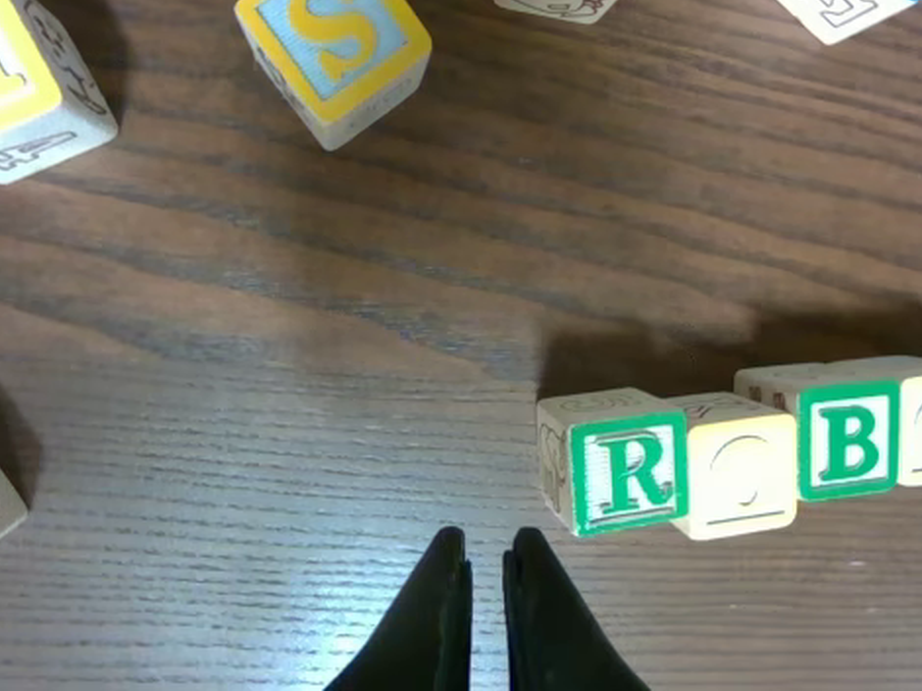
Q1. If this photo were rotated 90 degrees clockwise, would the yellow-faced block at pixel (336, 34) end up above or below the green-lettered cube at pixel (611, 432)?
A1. above

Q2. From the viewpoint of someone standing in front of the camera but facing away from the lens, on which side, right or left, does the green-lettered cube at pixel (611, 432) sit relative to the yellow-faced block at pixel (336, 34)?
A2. right

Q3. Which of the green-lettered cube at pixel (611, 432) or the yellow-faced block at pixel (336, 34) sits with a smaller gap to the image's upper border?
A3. the yellow-faced block

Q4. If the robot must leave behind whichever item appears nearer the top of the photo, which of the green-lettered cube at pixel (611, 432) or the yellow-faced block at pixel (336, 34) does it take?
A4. the green-lettered cube

